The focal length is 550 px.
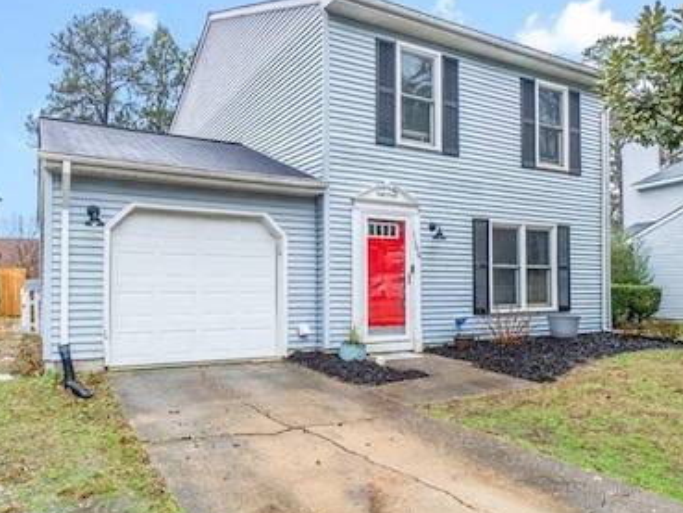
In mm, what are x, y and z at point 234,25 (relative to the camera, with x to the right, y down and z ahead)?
(-2318, -4909, 11820)

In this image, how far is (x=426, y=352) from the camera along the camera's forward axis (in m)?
9.15

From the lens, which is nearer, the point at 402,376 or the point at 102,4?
the point at 402,376

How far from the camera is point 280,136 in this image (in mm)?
9986

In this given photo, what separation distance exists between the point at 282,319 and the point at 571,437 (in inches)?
181

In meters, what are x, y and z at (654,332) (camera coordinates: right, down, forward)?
(6.63, 1.63, 12.04)

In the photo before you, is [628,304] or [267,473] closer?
[267,473]

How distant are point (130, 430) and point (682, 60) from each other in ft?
25.1

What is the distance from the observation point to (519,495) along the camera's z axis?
3.64 m

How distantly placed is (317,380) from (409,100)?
5.08m

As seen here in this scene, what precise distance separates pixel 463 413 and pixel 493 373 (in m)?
2.17

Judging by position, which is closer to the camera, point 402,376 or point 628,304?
point 402,376

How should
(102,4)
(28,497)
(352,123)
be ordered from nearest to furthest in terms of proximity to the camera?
(28,497) → (352,123) → (102,4)

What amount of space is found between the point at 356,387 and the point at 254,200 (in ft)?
10.8

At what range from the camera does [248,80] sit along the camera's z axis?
11.3 metres

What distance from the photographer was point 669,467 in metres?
4.24

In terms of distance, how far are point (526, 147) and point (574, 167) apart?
4.36 feet

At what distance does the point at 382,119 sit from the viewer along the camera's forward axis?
9.05m

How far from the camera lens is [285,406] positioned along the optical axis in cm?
572

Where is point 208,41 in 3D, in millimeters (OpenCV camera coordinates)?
(-3266, -5188, 13411)

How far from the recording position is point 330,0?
8.37 m

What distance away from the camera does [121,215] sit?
717cm

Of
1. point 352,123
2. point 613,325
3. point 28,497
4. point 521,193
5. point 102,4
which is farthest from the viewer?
point 102,4
